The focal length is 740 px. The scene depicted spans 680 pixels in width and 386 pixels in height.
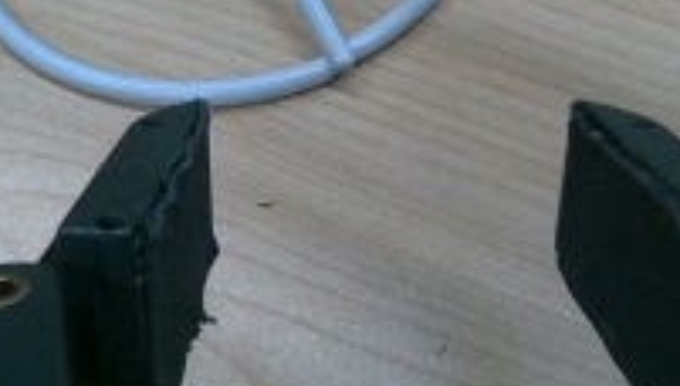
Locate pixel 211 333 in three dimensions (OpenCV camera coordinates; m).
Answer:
(-0.023, 0.025, 0.137)

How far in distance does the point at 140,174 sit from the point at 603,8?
0.132 m

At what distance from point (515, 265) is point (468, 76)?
0.147 ft

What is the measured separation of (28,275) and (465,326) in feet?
0.288

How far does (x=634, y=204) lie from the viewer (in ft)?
0.268

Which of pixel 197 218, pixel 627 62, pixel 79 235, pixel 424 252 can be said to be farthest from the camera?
pixel 627 62

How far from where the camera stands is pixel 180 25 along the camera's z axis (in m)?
0.170

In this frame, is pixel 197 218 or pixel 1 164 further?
pixel 1 164

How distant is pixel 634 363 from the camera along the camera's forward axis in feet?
0.281

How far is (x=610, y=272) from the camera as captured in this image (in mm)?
90

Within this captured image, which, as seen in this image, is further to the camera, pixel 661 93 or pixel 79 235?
pixel 661 93

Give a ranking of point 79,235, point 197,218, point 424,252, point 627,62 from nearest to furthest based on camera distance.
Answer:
point 79,235
point 197,218
point 424,252
point 627,62

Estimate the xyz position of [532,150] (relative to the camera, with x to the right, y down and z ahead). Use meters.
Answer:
(0.040, -0.009, 0.154)

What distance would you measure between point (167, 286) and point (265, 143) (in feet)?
0.265

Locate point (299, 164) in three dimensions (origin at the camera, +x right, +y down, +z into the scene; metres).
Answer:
(-0.008, -0.006, 0.153)

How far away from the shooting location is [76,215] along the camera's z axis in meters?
0.071

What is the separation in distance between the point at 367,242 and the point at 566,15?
0.246ft

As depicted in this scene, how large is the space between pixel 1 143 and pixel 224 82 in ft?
0.161

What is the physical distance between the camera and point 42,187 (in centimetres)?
15.0

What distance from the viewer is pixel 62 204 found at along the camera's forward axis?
0.149 meters

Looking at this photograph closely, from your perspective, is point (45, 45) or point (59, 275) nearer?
point (59, 275)

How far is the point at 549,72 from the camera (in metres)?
0.163

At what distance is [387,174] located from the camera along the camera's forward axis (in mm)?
152
